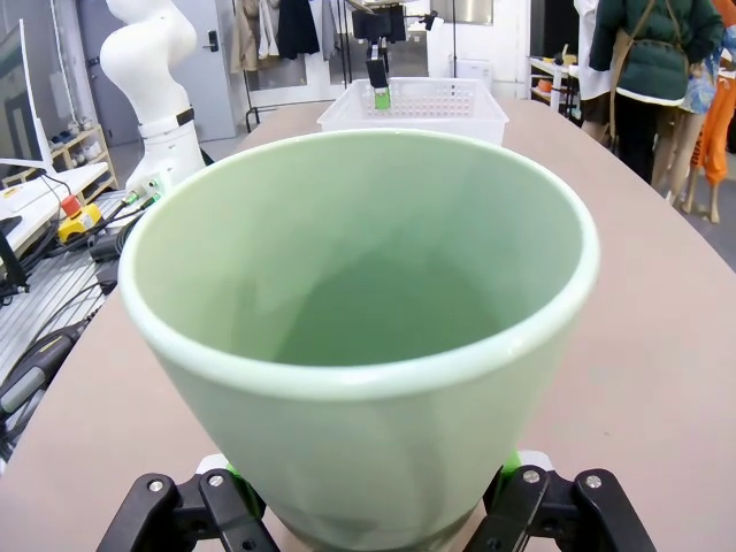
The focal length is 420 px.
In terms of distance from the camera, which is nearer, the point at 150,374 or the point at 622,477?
the point at 622,477

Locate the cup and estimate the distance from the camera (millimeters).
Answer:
(358,323), 142 millimeters

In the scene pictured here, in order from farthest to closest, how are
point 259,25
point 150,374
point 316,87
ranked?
1. point 316,87
2. point 259,25
3. point 150,374

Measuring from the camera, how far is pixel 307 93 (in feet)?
11.72

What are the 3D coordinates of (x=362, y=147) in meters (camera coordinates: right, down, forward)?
(-0.002, -0.040, 0.113)

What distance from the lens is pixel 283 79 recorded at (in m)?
3.48

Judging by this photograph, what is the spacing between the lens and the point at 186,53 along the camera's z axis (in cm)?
66.7

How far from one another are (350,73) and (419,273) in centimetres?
382.6

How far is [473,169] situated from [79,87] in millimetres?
4513

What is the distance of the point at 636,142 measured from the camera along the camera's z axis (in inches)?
60.01

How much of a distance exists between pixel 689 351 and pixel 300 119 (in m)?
0.72

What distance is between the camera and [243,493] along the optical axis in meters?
0.09

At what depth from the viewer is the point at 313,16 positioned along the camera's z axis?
10.042ft

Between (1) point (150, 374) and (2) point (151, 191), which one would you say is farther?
(2) point (151, 191)

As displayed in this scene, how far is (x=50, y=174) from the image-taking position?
31.36 inches

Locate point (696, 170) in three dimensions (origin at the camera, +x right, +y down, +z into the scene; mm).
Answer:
(2050, -756, 1972)

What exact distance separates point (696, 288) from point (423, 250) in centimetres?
31.1

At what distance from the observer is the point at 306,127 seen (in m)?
0.68
